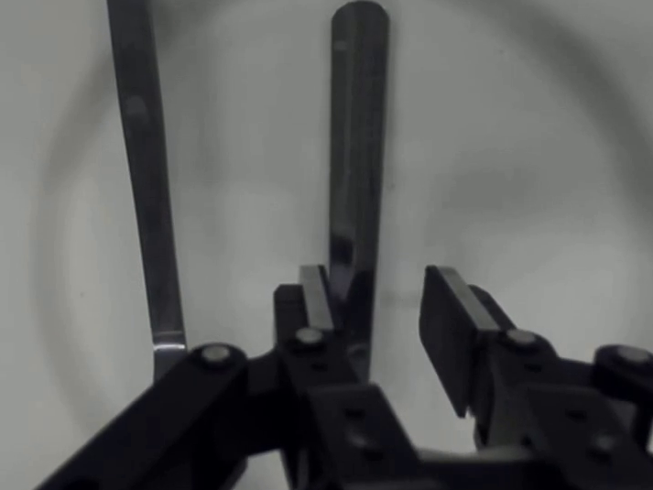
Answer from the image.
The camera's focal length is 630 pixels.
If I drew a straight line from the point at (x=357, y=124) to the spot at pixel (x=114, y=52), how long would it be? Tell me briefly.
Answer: About 6.8cm apart.
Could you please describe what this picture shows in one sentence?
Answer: A dark robotic gripper reaches over a pale, round plate-like surface where two long, shiny metal utensils or handles lie.
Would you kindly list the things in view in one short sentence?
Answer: There are two long metal utensils or handles, a pale round plate-like surface and a dark two-fingered gripper.
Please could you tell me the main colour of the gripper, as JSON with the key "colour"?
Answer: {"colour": "black"}
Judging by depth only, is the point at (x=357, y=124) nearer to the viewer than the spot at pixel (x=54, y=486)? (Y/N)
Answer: N
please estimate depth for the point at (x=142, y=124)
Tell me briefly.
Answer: About 16.3cm.
